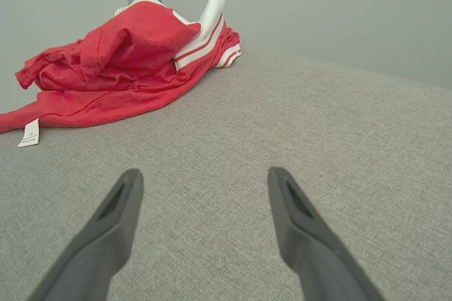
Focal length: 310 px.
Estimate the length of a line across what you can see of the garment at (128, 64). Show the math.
Physical size ≈ 30.7 cm
Edge pixels: (13, 129), (222, 12)
Size in the image = √((222 − 13)² + (129 − 12)²) = 240 px
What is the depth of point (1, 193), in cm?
29.9
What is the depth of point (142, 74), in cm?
36.4
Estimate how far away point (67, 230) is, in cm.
25.0
